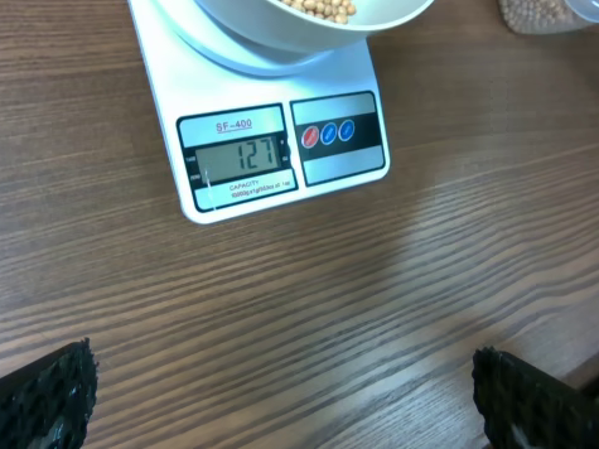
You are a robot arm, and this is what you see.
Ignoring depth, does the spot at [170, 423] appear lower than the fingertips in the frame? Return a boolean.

True.

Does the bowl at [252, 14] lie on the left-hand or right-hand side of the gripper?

I'd say left.

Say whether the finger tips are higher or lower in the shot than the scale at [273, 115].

The finger tips are lower in the shot.

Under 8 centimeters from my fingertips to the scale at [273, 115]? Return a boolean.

false

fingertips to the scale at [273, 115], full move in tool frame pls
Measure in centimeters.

It's 1.4 centimeters to the left, 2.1 centimeters up and 18.6 centimeters forward in the gripper's frame.

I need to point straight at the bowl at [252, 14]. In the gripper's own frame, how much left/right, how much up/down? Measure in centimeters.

The sideways and vertical offset from the gripper's axis to the bowl at [252, 14] is 1.9 centimeters to the left and 7.6 centimeters up.

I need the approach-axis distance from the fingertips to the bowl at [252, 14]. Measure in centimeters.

I'd say 13.6 centimeters.

